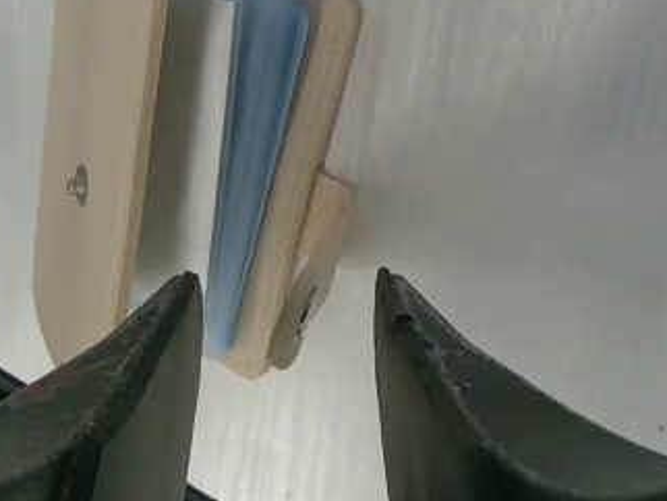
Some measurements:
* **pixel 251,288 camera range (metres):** 0.181
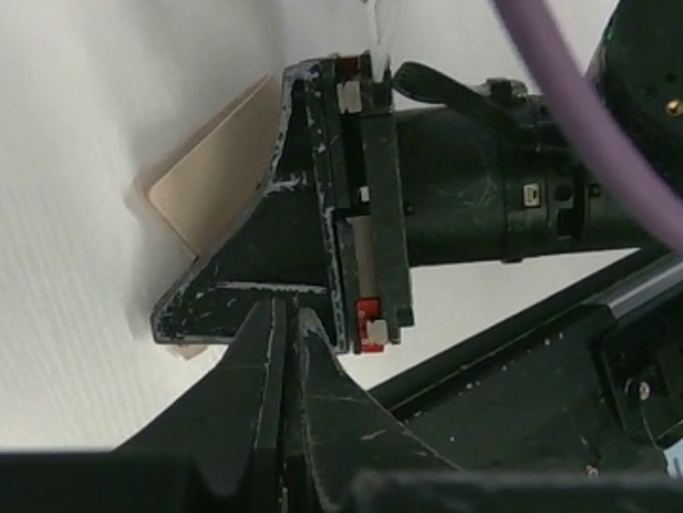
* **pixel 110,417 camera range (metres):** 0.292
